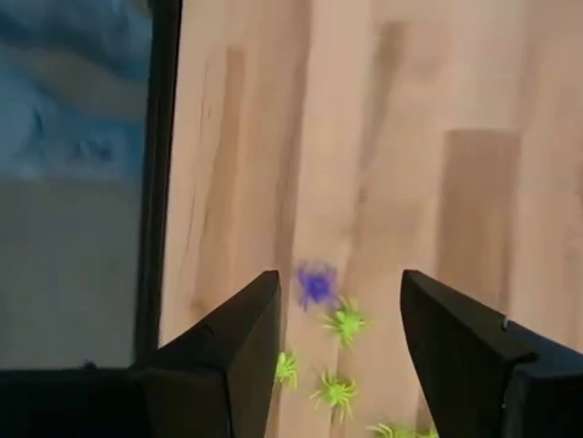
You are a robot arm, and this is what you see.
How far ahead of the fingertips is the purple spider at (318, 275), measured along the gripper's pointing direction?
0.129 metres
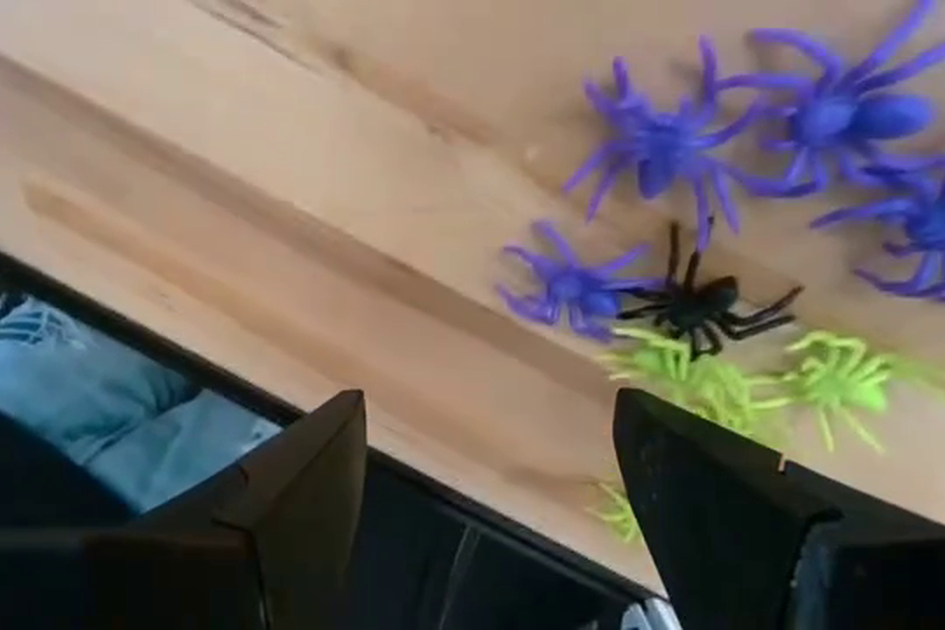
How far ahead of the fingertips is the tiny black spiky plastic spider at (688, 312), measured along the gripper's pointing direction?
0.010 metres
